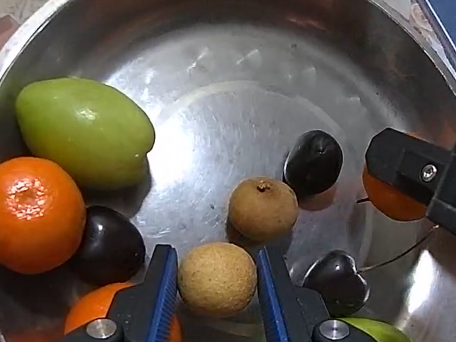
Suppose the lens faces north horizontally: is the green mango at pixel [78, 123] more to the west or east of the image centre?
west
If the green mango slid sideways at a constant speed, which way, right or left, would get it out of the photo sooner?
left
